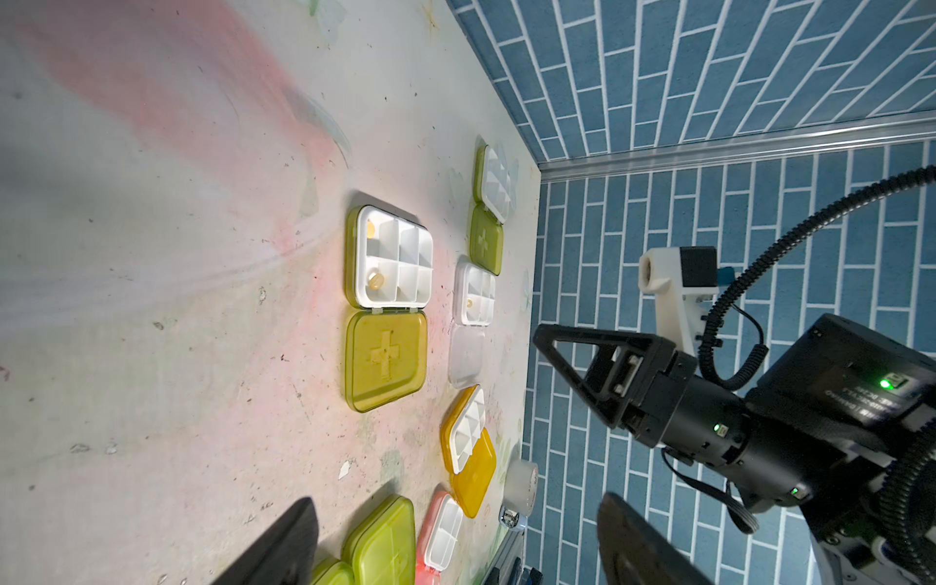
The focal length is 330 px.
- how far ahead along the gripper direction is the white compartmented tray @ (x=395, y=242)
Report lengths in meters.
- The white compartmented tray @ (x=395, y=242): 0.190 meters.
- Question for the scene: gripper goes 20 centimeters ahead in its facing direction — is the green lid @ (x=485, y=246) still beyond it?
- yes
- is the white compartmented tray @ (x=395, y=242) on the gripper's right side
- no
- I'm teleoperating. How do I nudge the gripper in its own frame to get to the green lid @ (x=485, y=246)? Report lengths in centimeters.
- Shift 3.8 centimeters to the right, 3.6 centimeters down and 36.5 centimeters forward.
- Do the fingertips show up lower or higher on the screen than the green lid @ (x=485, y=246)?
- In the image, the fingertips appear lower than the green lid @ (x=485, y=246).
